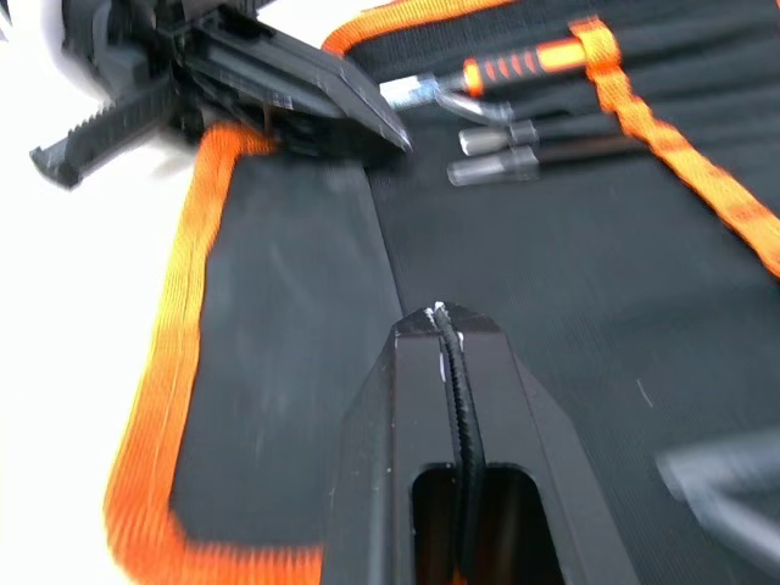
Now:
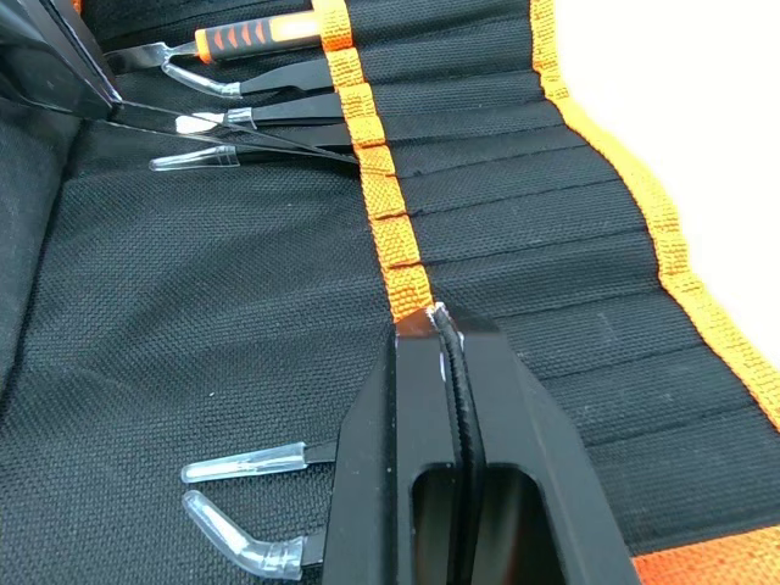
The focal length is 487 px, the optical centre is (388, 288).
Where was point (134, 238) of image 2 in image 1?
[461, 245]
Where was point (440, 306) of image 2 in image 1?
on the gripper
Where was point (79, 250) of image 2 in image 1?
[410, 259]
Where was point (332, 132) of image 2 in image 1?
[605, 142]
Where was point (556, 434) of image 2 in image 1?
on the gripper
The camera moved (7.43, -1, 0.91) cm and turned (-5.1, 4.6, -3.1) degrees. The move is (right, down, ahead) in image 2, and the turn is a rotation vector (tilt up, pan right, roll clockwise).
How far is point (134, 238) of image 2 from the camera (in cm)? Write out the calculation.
In image 1: (461, 245)
Lens distortion: small
Without the rotation = (461, 245) rotated by (5.1, -4.6, 3.1) degrees = (425, 204)
Parallax in x = 425 - 134 = 291 px
Pixels from centre = 425 - 388 = 37 px
Depth = (focal length × move right - pixels from centre × move ahead) / parallax = (487 × 7.43 - 37 × 0.91) / 291 = (3618.41 - 33.67) / 291 = 3584.74 / 291 = 12.3 cm
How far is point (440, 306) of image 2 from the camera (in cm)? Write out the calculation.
In image 1: it moves with the camera, so can't triangulate
Depth ≈ 9.1 cm
